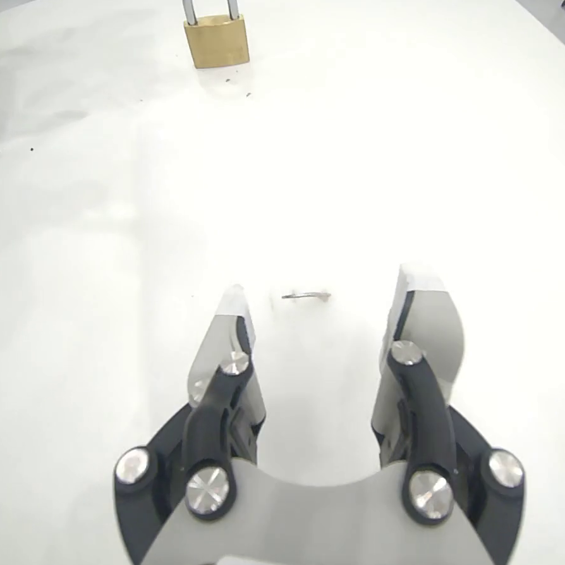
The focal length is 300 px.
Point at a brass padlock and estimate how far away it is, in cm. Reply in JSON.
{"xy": [217, 40], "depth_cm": 22.2}
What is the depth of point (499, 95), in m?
0.247
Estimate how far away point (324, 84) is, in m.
0.238
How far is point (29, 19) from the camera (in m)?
0.263
